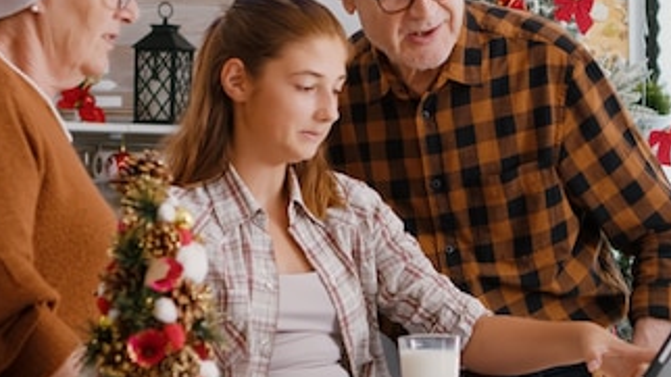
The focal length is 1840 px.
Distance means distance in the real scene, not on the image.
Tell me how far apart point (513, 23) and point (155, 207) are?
3.78 ft

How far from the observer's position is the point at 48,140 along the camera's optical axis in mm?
2041

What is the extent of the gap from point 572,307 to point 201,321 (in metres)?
1.09

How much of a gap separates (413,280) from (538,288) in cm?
36

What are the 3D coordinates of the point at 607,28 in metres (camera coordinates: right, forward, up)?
(0.79, 5.28, 0.46)

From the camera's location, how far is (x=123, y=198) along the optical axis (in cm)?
190

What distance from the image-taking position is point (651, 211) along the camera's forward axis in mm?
2810

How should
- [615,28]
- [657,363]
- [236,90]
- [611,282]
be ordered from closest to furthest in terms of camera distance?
[657,363] → [236,90] → [611,282] → [615,28]

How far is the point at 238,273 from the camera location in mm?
2344

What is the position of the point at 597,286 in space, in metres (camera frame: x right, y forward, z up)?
(0.41, 2.85, -0.15)

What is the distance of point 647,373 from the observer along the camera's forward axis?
2.07 m

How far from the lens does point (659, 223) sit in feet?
9.27

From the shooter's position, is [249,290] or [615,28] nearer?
[249,290]

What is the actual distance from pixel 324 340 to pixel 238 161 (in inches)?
10.6

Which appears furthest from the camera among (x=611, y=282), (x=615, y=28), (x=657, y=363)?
(x=615, y=28)

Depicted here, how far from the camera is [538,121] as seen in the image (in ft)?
9.34

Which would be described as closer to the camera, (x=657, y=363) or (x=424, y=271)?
(x=657, y=363)

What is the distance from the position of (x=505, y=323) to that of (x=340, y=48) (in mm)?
437

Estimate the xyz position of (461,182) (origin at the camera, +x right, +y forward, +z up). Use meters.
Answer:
(0.20, 2.87, 0.01)

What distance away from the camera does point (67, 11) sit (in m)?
2.16

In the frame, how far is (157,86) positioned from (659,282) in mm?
2781

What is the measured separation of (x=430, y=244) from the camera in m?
2.85
